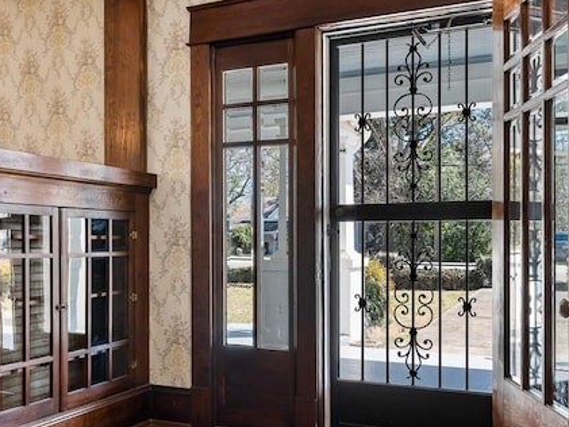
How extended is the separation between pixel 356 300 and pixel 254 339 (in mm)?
626

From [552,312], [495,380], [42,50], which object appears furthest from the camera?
[42,50]

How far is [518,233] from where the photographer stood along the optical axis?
2552 millimetres

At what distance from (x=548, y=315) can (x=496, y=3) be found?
1447 mm

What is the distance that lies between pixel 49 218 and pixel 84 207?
0.24m

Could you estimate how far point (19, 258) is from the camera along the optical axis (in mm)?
2845

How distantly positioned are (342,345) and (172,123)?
5.45 feet

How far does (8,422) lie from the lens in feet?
8.94

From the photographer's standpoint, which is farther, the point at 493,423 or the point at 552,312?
the point at 493,423

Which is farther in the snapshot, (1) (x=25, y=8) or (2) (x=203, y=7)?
(1) (x=25, y=8)

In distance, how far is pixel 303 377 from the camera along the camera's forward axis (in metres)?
3.25

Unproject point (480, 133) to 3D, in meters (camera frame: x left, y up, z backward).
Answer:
(-1.03, 0.42, -3.20)

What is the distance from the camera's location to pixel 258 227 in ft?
11.4

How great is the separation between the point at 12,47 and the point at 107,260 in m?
1.88

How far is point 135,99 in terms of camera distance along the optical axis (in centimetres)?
370

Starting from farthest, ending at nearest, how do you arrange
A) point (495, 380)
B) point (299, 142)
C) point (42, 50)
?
point (42, 50)
point (299, 142)
point (495, 380)

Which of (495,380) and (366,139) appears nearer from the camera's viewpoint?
(495,380)

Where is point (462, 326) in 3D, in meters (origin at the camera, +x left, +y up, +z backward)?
(-0.95, -0.60, -3.18)

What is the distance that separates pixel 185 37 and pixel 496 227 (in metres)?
2.11

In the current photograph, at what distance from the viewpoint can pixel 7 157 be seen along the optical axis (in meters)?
2.68

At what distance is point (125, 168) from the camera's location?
12.1ft

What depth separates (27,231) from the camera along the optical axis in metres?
2.89

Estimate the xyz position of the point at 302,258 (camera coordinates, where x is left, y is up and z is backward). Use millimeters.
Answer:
(-96, -247, -3275)
